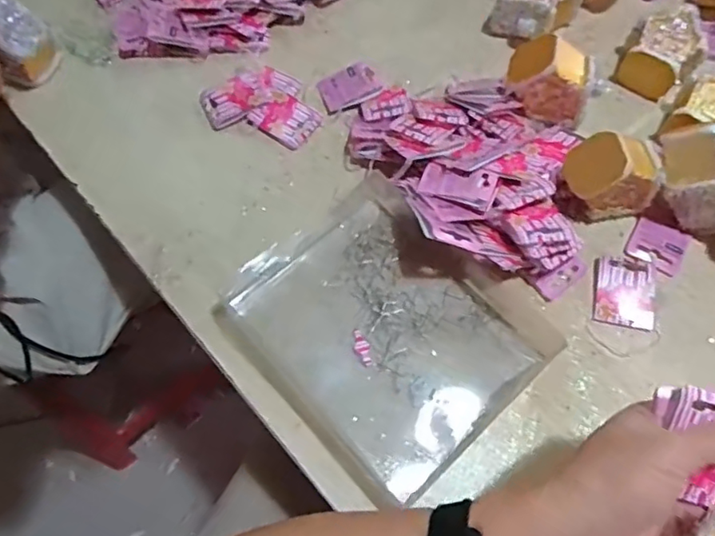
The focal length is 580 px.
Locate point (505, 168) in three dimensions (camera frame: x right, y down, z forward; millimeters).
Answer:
(123, -83, 480)

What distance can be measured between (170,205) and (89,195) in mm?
77

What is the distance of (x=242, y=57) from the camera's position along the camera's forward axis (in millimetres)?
579

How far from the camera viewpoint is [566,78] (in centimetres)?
49.5

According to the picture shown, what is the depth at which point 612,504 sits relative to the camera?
27.8 centimetres

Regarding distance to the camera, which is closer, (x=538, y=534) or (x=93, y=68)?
(x=538, y=534)

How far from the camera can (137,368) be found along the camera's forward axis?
103.5 cm

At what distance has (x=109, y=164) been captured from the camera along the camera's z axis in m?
0.555

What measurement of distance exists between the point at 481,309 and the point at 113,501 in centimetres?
94.0

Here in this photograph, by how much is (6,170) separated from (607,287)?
656 millimetres

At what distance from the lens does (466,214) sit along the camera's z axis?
0.460m

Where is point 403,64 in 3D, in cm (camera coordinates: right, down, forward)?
(4.6, -20.5, 58.4)

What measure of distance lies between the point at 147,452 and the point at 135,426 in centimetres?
6.7

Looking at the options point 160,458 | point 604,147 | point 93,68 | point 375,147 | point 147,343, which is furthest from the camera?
point 160,458

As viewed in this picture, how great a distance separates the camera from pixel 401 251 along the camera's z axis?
1.640ft

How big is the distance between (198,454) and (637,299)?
0.961m

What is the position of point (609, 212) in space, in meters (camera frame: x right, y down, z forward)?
(0.217, -0.048, 0.498)

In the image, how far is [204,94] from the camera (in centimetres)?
56.6

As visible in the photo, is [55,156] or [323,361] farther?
[55,156]

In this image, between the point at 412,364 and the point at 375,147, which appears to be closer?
the point at 412,364

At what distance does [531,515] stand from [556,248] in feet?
0.749

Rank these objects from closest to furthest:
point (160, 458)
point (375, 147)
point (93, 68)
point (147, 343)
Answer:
point (375, 147) < point (93, 68) < point (147, 343) < point (160, 458)

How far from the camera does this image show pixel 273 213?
514 mm
